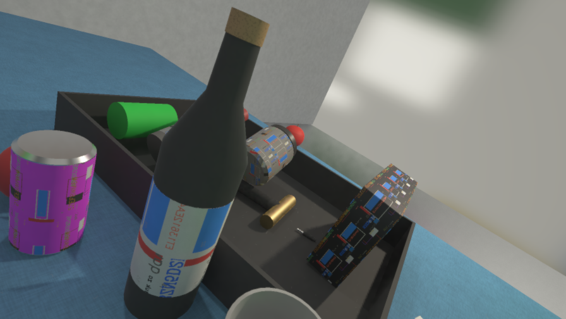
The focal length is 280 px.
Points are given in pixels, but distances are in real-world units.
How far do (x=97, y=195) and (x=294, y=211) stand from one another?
0.345 meters

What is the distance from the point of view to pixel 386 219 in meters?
0.370

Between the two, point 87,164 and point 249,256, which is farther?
point 249,256

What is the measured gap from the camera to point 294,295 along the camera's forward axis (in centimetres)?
23.9

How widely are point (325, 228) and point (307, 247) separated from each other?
8.9cm

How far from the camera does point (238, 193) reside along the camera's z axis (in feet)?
1.807

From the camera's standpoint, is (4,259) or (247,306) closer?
(247,306)

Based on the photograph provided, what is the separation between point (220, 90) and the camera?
0.694ft

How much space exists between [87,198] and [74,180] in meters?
0.040

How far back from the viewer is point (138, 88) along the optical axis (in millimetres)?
851

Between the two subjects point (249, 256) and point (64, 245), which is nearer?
point (64, 245)

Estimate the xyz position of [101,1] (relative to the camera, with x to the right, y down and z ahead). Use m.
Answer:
(-1.397, -1.213, 2.124)

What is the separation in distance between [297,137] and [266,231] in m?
0.474

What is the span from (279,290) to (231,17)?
0.221m

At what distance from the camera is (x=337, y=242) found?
1.350ft

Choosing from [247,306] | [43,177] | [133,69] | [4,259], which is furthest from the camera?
[133,69]

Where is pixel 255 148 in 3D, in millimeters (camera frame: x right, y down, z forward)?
(-49, -20, 494)

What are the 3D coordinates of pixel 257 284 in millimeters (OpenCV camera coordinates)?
(-28, 135, 298)

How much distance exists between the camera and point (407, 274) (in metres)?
0.539

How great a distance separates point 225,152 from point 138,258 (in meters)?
0.140

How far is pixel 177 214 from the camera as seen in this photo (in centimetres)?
22.9

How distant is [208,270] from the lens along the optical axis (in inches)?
13.22

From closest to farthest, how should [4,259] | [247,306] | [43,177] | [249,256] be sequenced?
[247,306], [43,177], [4,259], [249,256]
